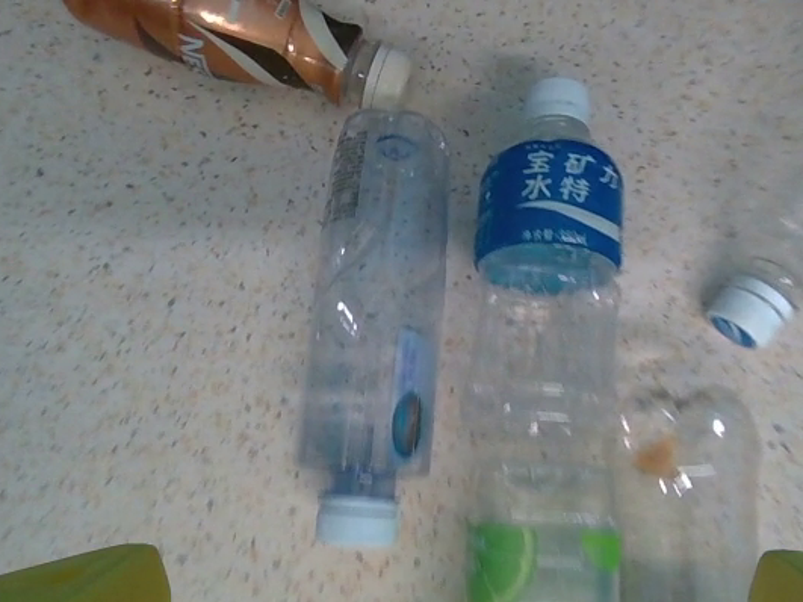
Which side of the blue-labelled bottle seen at [377, 310], left or right as the camera sees it, would you poke so that it slides closer to the crushed brown bottle seen at [245, 41]?
Right
If the blue-labelled bottle seen at [377, 310] is going to bump into the crushed brown bottle seen at [245, 41] by moving sideways, it has to move which way in the picture, left or right?
Left
Reading the photo row by row from the bottom, which of the blue-labelled bottle seen at [377, 310] or the crushed brown bottle seen at [245, 41] would you reach first?
The blue-labelled bottle
